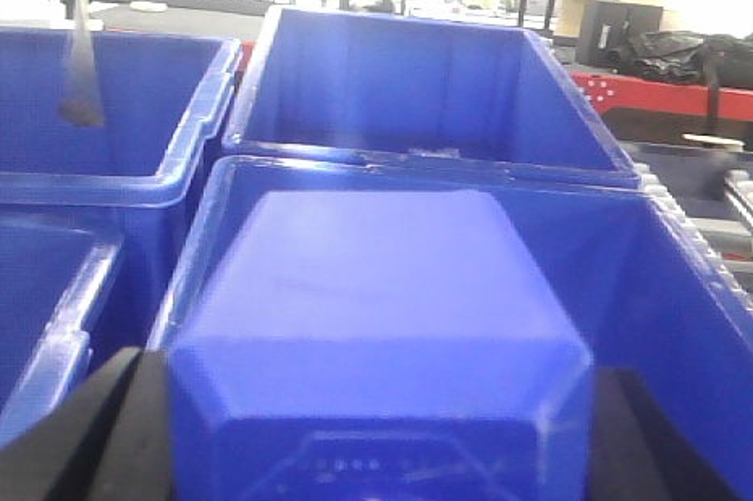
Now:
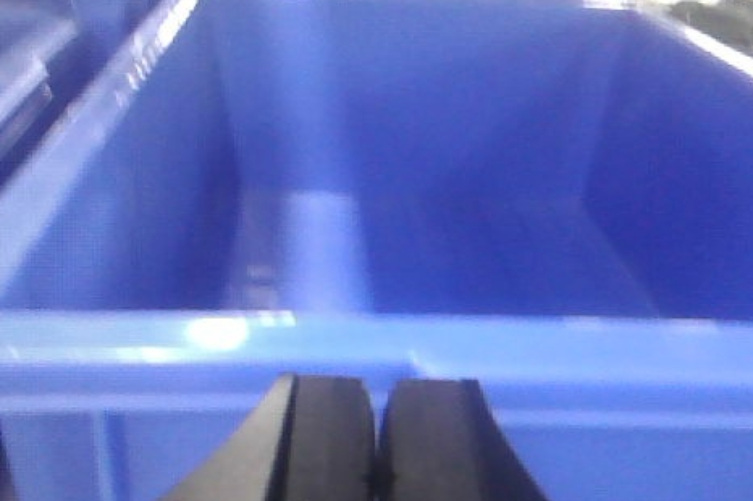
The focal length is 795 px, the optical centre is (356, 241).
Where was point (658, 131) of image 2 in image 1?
[663, 342]
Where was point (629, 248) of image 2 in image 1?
hidden
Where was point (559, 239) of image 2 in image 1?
hidden
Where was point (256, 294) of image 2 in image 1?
hidden
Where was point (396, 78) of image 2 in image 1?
hidden
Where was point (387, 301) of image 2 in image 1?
out of view
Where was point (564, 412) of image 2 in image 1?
out of view
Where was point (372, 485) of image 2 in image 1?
on the gripper
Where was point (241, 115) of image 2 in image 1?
hidden
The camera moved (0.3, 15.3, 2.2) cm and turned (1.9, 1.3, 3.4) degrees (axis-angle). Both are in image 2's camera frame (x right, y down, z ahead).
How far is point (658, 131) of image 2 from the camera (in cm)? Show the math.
In image 1: (663, 342)
Lens distortion: small
Corrected for the turn = (663, 342) rotated by (-1.9, -1.3, -3.4) degrees = (650, 350)
Parallax in y = 350 − 131 = 219 px
Pixels from centre = 350 − 241 = 109 px
Depth = (focal length × move down − pixels from centre × move ahead) / parallax = (795 × 15.3 − 109 × 2.2) / 219 = (12163.5 − 239.8) / 219 = 11923.7 / 219 = 54.4 cm
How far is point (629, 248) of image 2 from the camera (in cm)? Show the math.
In image 1: hidden, so can't triangulate
Depth by eye ≈ 57.4 cm
